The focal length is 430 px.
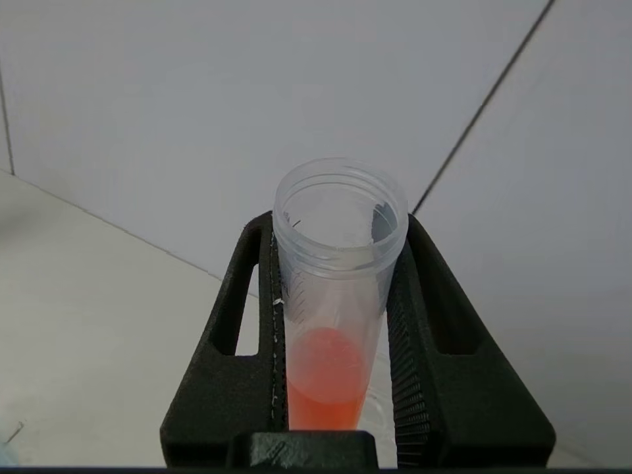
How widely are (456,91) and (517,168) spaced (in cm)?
7.0

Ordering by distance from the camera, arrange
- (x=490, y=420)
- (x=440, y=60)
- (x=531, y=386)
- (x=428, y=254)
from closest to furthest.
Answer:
(x=490, y=420)
(x=428, y=254)
(x=440, y=60)
(x=531, y=386)

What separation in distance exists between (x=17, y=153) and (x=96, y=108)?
0.14m

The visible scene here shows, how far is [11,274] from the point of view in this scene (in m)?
0.38

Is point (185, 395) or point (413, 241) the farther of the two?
point (413, 241)

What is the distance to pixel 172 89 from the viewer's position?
1.138 ft

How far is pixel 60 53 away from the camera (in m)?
0.36

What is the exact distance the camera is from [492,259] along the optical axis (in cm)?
35.3

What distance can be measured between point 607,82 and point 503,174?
0.260 feet

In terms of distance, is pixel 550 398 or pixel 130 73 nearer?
pixel 130 73

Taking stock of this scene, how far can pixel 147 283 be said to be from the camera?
41.9 centimetres

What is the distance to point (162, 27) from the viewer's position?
320 millimetres

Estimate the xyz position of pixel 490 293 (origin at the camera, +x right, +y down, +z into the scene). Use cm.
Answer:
(14.8, 4.9, 37.3)

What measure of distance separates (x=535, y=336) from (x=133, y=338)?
355mm

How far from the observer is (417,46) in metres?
0.28

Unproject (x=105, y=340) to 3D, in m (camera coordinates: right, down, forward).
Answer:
(-0.183, 0.090, 0.360)

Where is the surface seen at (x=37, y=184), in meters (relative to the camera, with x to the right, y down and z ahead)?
(-0.308, -0.059, 0.458)

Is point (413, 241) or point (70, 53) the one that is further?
point (70, 53)

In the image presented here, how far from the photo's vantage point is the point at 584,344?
1.231ft

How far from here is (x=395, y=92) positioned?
0.30m

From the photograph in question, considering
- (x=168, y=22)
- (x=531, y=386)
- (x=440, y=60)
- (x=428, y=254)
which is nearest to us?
(x=428, y=254)

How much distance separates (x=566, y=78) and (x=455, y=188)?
98 millimetres

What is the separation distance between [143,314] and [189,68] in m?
0.22
